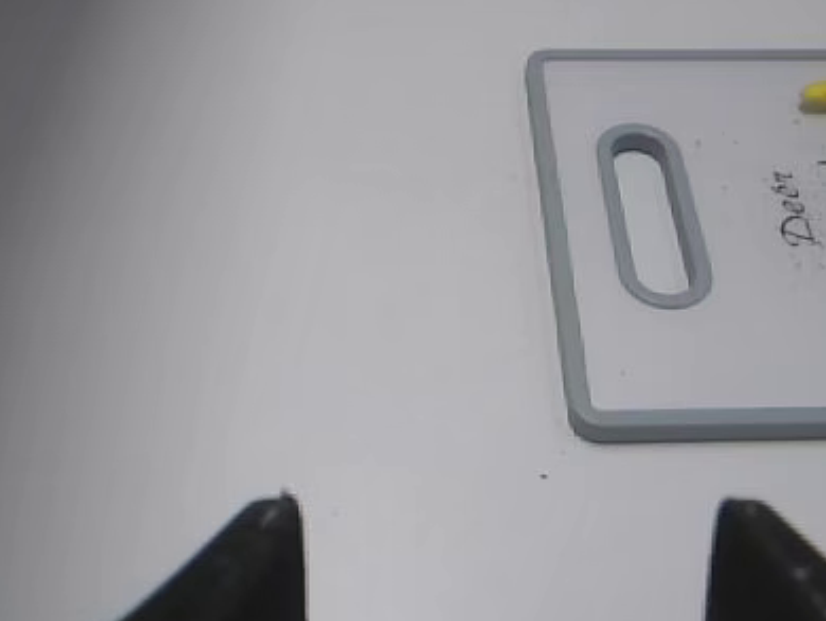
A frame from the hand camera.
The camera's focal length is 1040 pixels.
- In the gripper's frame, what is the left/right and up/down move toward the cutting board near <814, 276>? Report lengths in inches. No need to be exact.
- 5 in right; 3 in down.
